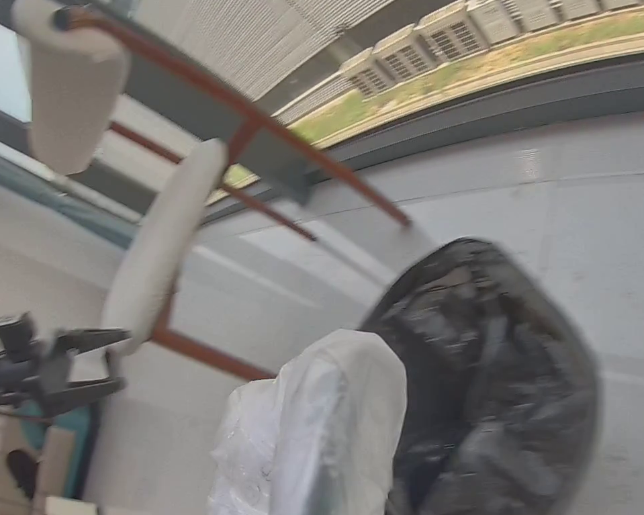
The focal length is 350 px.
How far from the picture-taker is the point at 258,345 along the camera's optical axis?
3.330 ft

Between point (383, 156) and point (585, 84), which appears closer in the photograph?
point (585, 84)

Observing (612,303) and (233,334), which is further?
(233,334)

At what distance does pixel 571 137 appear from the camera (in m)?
0.525

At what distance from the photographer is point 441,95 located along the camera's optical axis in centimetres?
73.4

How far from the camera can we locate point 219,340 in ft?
4.128

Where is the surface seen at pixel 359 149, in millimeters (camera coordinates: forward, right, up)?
(935, 99, 294)

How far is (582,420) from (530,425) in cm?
3.6

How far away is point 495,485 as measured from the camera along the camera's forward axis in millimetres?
183

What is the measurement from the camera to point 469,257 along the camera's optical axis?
277mm

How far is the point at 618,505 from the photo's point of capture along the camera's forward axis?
0.249m

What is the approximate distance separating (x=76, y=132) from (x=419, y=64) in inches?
27.31

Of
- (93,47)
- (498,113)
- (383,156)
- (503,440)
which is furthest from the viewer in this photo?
(383,156)

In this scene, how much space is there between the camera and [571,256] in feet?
1.464

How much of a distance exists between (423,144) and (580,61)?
1.237 ft

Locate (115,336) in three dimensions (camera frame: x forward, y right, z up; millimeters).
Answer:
(379, -252, -87)

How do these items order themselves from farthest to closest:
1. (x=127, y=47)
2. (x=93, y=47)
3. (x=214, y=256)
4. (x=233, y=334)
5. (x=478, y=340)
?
(x=214, y=256) > (x=233, y=334) > (x=127, y=47) > (x=93, y=47) > (x=478, y=340)

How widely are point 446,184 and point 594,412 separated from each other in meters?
0.606

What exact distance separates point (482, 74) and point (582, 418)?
2.233 ft

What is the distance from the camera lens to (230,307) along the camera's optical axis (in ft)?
4.274

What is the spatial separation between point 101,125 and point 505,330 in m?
0.676

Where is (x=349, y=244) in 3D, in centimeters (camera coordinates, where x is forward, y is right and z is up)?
(88.4, 6.9, 3.4)

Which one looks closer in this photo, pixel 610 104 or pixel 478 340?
pixel 478 340
